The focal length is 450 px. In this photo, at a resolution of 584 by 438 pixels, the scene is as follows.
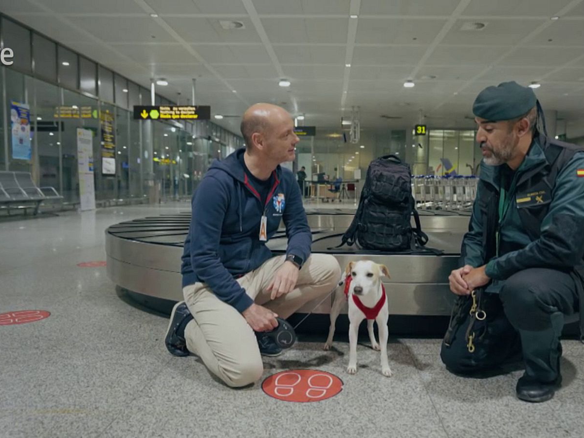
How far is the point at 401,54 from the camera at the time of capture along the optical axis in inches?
438

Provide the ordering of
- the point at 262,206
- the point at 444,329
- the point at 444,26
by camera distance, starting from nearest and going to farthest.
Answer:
the point at 262,206 → the point at 444,329 → the point at 444,26

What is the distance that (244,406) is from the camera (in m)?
1.83

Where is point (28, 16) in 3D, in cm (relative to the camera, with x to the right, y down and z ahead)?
(-546, -422, 989)

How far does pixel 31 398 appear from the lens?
1.92 m

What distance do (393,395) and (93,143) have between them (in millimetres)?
14814

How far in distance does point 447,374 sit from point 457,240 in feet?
6.40

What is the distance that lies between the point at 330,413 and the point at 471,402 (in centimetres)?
60

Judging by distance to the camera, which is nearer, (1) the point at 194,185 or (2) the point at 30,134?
(2) the point at 30,134

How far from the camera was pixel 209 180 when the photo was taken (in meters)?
2.13

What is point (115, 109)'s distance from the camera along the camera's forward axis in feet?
51.1

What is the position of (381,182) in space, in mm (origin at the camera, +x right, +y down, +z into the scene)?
(573, -232, 2872)

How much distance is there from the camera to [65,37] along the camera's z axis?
11.2 meters

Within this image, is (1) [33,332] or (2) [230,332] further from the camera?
(1) [33,332]

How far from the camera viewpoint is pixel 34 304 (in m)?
3.44

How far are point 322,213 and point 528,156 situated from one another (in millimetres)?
5431

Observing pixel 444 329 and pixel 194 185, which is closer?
pixel 444 329

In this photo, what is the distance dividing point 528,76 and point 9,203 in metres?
13.7

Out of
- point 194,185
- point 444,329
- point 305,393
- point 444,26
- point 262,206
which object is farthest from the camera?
point 194,185

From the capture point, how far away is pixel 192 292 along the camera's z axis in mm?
2200

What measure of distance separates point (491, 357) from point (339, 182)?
776 inches

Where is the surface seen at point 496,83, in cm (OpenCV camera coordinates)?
(644, -426, 1390)

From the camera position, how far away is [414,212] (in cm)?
296
